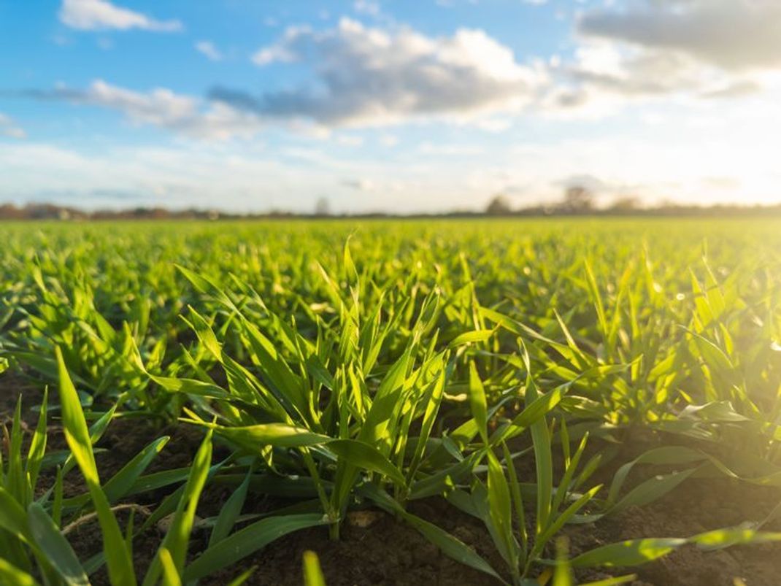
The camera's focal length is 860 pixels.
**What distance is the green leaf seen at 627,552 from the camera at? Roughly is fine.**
441 mm

